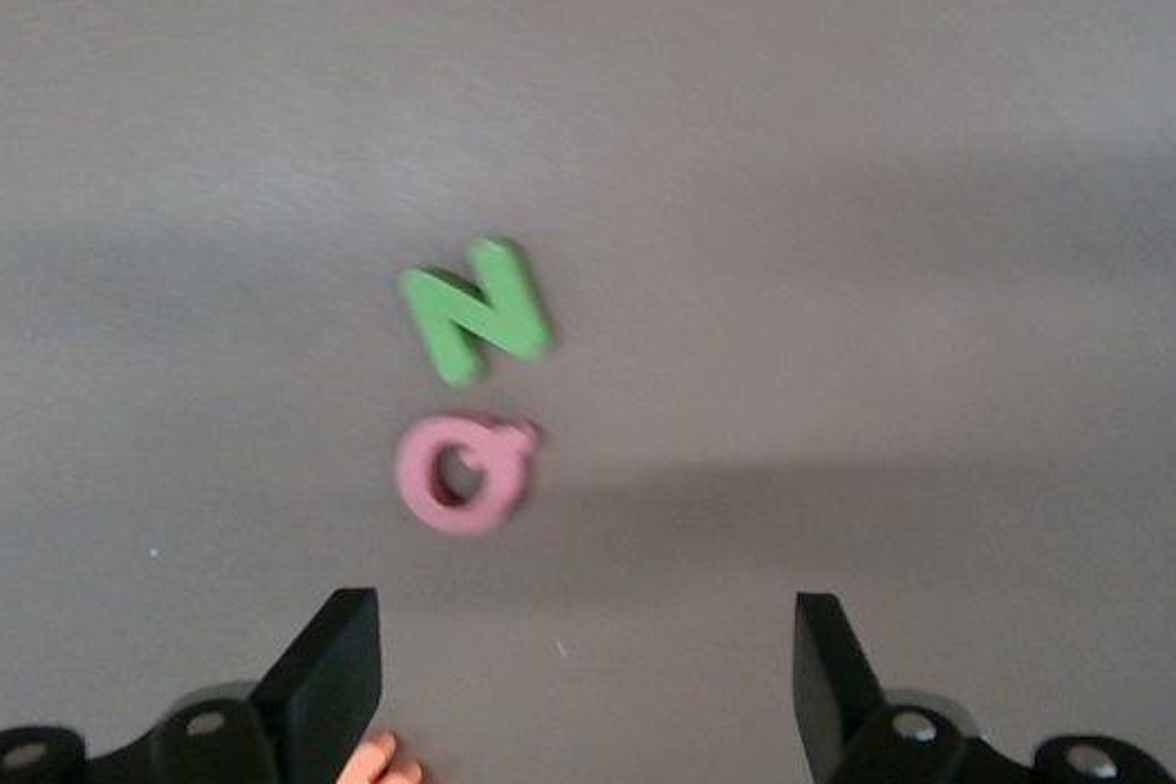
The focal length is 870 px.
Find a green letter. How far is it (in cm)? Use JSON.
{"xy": [500, 310], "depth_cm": 22.5}
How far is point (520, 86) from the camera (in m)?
0.223
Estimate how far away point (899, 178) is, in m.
0.214
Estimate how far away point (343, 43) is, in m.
0.227
